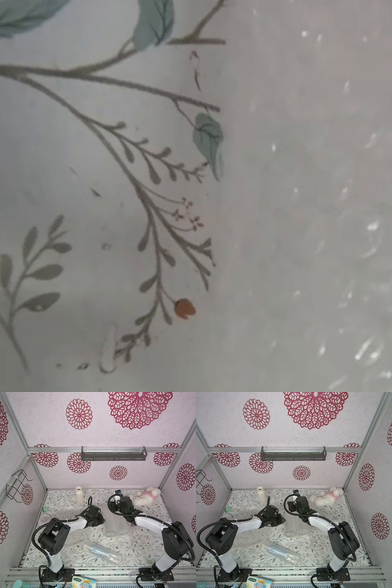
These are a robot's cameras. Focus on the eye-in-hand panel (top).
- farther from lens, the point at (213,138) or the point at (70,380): the point at (213,138)
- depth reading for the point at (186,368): 13 cm
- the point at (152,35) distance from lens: 13 cm
